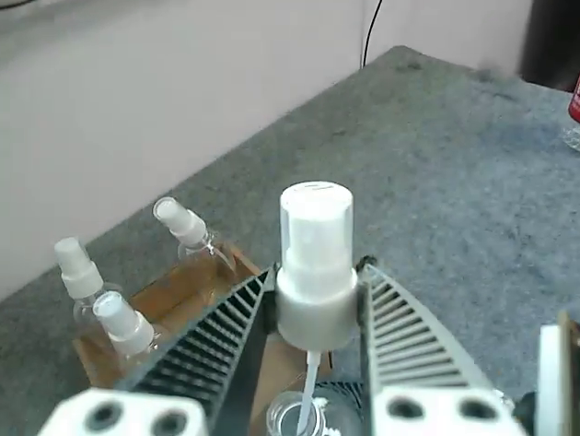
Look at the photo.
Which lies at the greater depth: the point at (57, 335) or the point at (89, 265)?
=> the point at (57, 335)
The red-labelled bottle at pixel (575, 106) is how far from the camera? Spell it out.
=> forty-four centimetres
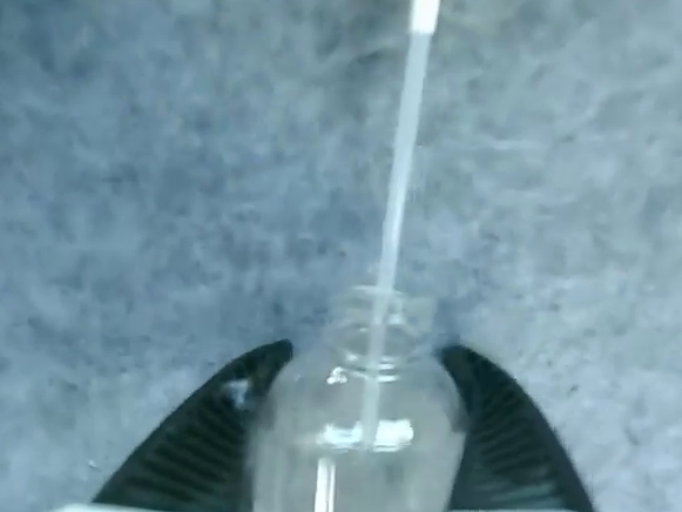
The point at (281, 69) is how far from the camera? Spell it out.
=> ten centimetres
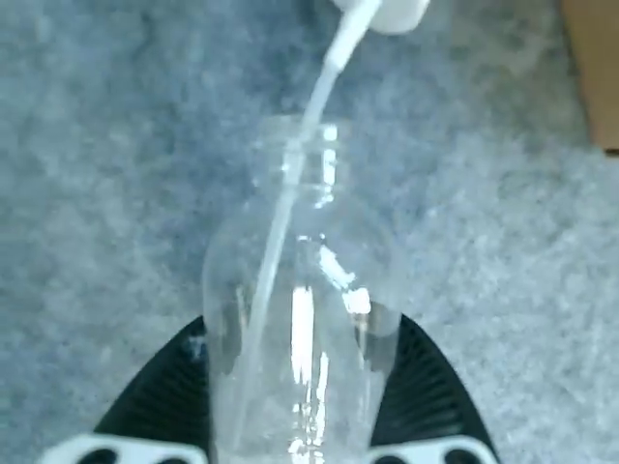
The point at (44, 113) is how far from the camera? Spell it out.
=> ten centimetres
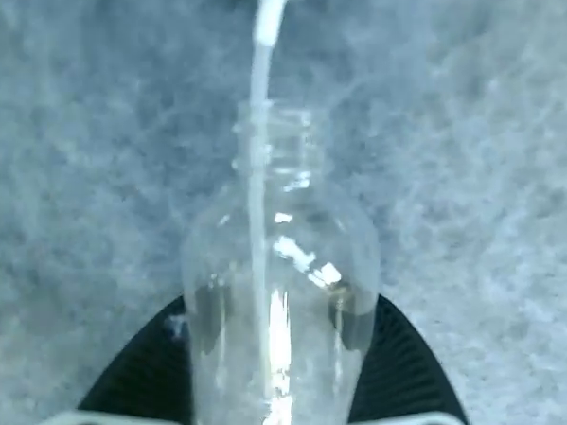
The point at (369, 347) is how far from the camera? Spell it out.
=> nine centimetres
